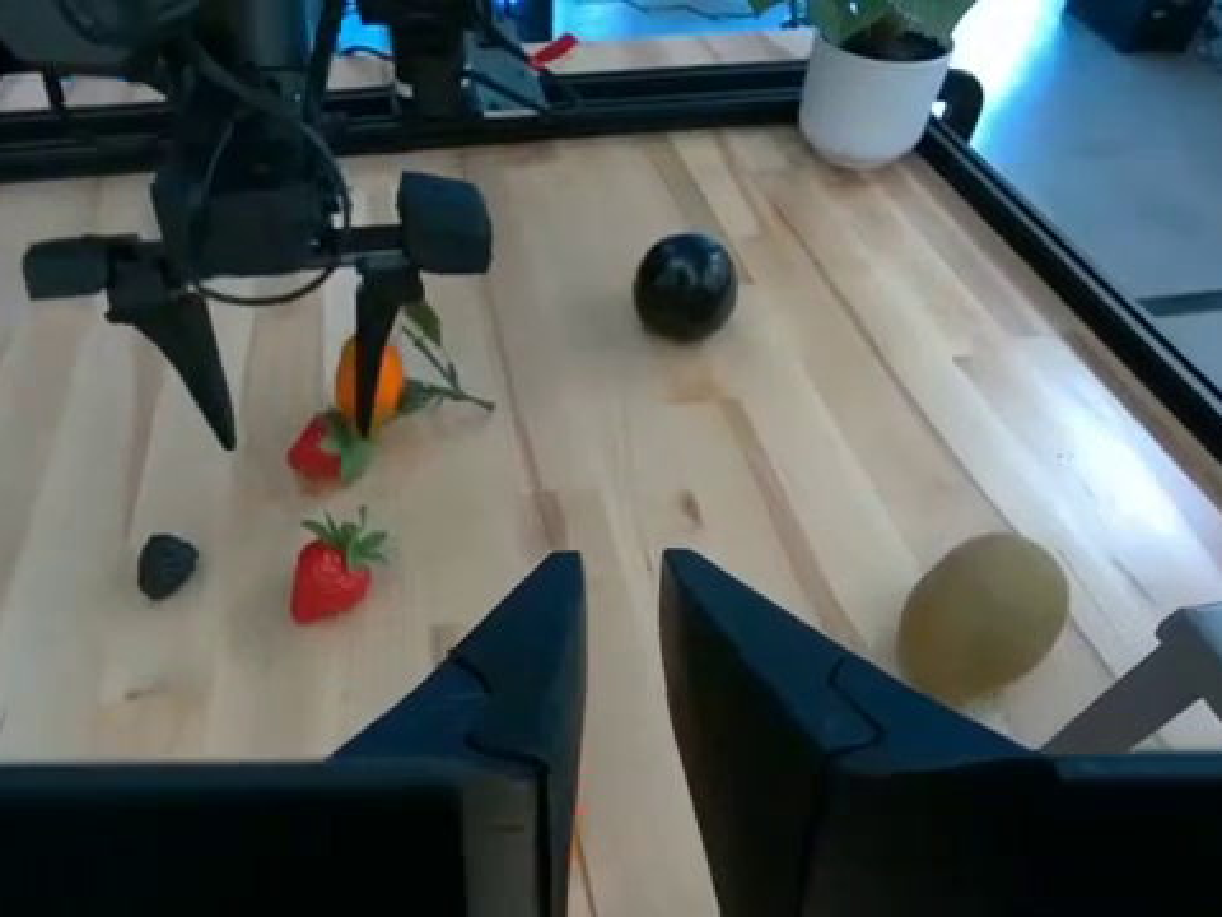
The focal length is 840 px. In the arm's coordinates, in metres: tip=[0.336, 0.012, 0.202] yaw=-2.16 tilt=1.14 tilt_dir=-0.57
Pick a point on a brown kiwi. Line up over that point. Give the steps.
Brown kiwi: pixel (986, 607)
Spot straight below the gripper: below the picture
Error right in the picture ≈ 0.142 m
Error up in the picture ≈ 0.113 m
Picture right, in the arm's axes = (cos(yaw), sin(yaw)) = (cos(-2.16), sin(-2.16)) = (-0.556, -0.831)
Picture up, in the arm's axes = (-sin(yaw), cos(yaw)) = (0.831, -0.556)
Move = error right × picture right + error up × picture up = 0.142 × (-0.556, -0.831) + 0.113 × (0.831, -0.556) = (0.015, -0.181) m
Target = tip + move = (0.336, 0.012) + (0.015, -0.181) = (0.351, -0.169) m
Length of the move = √(0.015² + (-0.181)²) = 0.182 m
Lined up already (within 0.02 m)? 0.182 ≥ 0.02, so no
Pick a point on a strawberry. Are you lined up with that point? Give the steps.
Strawberry: pixel (329, 571)
Spot straight below the gripper: below the picture
Error right in the picture ≈ -0.111 m
Error up in the picture ≈ 0.139 m
Picture right, in the arm's axes = (cos(yaw), sin(yaw)) = (cos(-2.16), sin(-2.16)) = (-0.556, -0.831)
Picture up, in the arm's axes = (-sin(yaw), cos(yaw)) = (0.831, -0.556)
Move = error right × picture right + error up × picture up = -0.111 × (-0.556, -0.831) + 0.139 × (0.831, -0.556) = (0.177, 0.015) m
Target = tip + move = (0.336, 0.012) + (0.177, 0.015) = (0.513, 0.027) m
Length of the move = √(0.177² + 0.015²) = 0.178 m
Lined up (within 0.02 m)? 0.178 ≥ 0.02, so no
